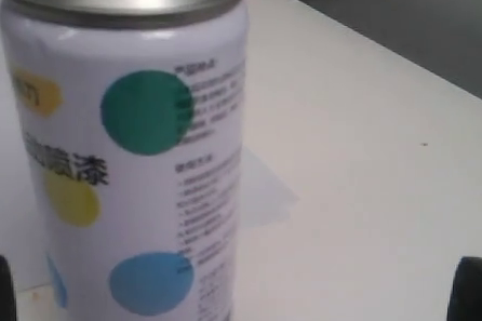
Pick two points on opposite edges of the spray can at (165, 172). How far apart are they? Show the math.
Actual span ≈ 5.3 cm
Edges: (31, 172), (238, 172)
Span in pixels = 238 − 31 = 207 px
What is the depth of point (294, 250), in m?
0.245
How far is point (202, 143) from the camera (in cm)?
12.6
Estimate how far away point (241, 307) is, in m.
0.215
